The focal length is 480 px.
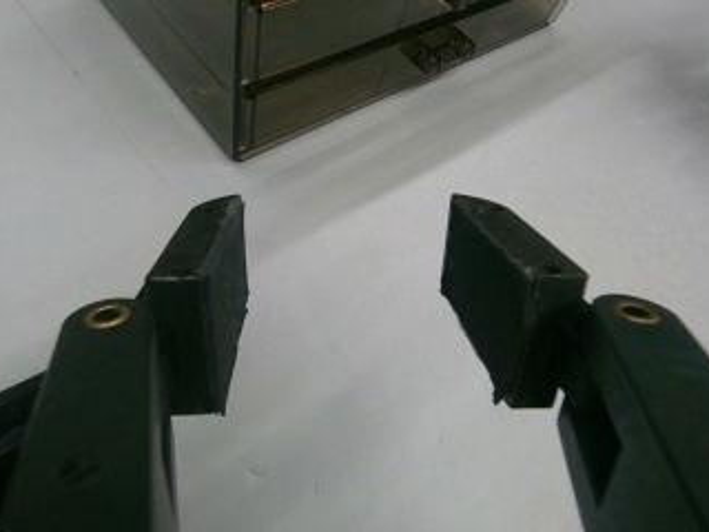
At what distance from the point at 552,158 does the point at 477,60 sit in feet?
0.24

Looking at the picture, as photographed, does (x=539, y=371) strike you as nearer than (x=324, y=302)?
Yes

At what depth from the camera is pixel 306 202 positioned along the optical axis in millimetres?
197

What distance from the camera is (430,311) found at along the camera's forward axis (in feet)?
0.61

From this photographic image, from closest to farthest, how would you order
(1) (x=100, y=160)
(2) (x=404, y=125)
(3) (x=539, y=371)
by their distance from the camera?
(3) (x=539, y=371)
(1) (x=100, y=160)
(2) (x=404, y=125)

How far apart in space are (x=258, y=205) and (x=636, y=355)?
0.15 m

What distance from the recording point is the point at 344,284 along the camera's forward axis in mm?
183

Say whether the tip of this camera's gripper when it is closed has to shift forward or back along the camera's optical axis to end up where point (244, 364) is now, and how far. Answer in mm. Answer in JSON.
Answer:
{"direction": "forward", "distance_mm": 50}

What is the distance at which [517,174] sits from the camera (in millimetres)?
236

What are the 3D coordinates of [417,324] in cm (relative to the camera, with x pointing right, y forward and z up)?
(2.3, 18.2, -2.2)

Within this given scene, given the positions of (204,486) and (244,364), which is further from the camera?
(244,364)

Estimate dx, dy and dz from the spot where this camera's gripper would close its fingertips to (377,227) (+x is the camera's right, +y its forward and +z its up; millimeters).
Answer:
(12, 92, 11)

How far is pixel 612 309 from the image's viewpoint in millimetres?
79

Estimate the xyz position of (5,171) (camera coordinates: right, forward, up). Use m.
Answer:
(-0.130, 0.170, 0.035)

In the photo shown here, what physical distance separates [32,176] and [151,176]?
4.3 centimetres

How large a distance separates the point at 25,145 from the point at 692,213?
0.31m

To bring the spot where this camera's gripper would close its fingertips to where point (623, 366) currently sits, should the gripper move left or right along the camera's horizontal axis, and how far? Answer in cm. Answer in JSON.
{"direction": "right", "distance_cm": 3.9}

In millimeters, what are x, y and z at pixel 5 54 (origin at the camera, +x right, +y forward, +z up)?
(-152, 198, 92)

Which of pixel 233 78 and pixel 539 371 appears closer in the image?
pixel 539 371

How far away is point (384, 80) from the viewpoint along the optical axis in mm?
227

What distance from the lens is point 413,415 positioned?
0.539 feet

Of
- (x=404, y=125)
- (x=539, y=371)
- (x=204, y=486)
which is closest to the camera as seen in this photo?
(x=539, y=371)

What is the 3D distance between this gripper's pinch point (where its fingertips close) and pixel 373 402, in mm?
75

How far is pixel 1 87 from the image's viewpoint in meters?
0.19

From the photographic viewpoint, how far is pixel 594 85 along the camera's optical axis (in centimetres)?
28.9

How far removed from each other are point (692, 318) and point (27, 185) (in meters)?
0.28

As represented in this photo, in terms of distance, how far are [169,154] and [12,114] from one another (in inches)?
2.53
